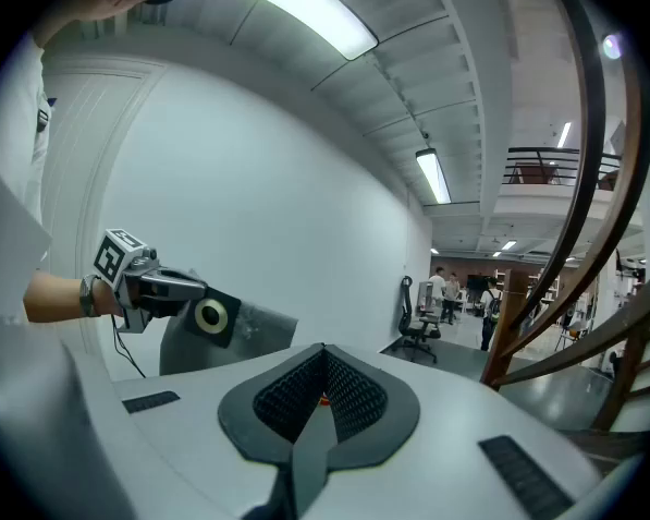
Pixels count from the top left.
Query: Which is closer to the camera if you compare pixel (184, 287) and pixel (283, 200)? Reply in plain English.
Result: Pixel (184, 287) is closest.
Query: Which is farther out, pixel (301, 328) or pixel (351, 255)? Reply in plain English.
Result: Looks like pixel (351, 255).
Query: Depth of pixel (453, 239) from the viewer? Reply in plain English.
Result: Somewhere near 450.9 cm.
Query: Checking: how far is pixel (321, 213) from pixel (301, 328)? Reply in plain English.
Result: Best guess: 81.8 cm.
Query: Give me the range from the camera to pixel (321, 213). Reply in plain English.
Result: 113.7 cm or so.
Query: Depth of pixel (463, 239) from the viewer? Reply in plain English.
Result: Roughly 434.4 cm from the viewpoint.
